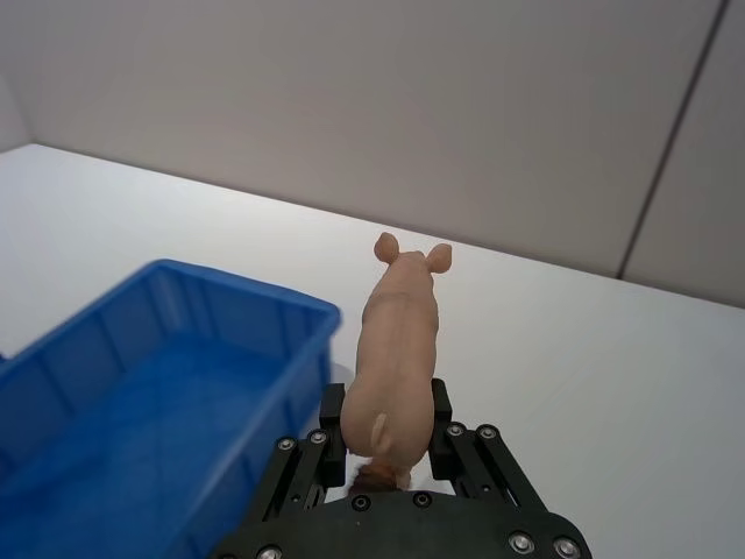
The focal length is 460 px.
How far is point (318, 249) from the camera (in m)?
0.534
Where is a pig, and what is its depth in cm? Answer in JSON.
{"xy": [395, 337], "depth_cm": 16.2}
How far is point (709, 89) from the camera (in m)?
0.376
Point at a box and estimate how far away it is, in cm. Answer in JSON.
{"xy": [175, 280], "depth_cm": 38.0}
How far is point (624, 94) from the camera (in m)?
0.404
